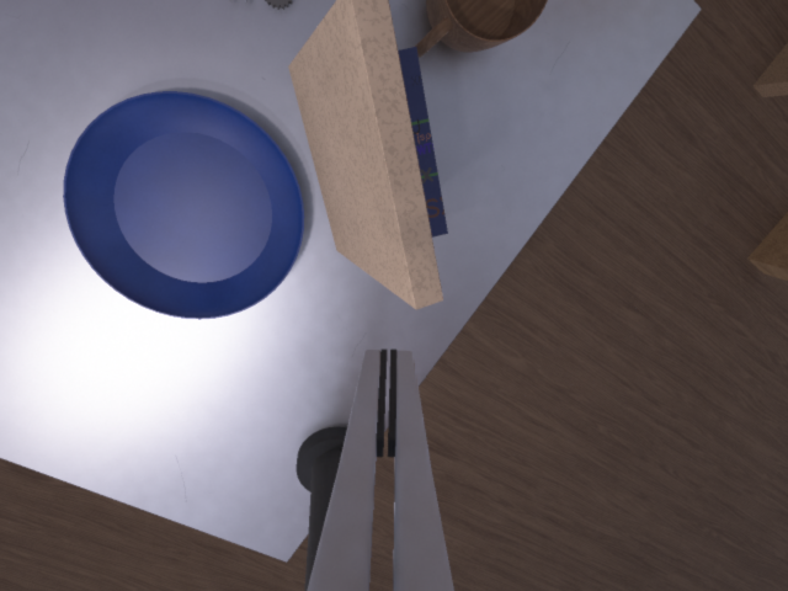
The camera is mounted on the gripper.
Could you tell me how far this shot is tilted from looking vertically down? 21 degrees
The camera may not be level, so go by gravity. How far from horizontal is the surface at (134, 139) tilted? 28 degrees
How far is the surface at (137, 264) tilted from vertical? 63 degrees
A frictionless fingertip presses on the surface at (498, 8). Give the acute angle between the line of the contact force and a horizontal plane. 90 degrees
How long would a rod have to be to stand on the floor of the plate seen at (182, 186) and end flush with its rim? 2 centimeters
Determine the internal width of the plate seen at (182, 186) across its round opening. 20 centimeters
